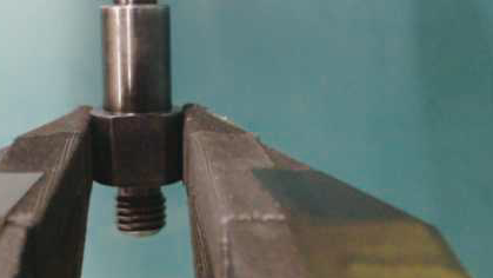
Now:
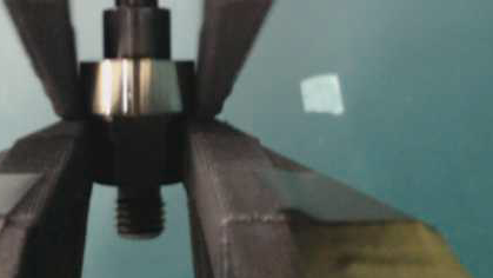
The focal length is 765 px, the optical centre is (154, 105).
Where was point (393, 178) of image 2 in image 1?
out of view
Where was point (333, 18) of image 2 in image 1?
out of view
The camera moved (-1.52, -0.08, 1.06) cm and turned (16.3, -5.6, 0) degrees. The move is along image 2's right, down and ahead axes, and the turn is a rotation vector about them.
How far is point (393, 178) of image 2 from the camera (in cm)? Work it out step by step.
Same point in image 1: out of view, so can't triangulate
Depth by eye ≈ 22.2 cm
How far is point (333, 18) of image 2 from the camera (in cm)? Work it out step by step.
Same point in image 1: out of view, so can't triangulate
Depth by eye ≈ 24.7 cm
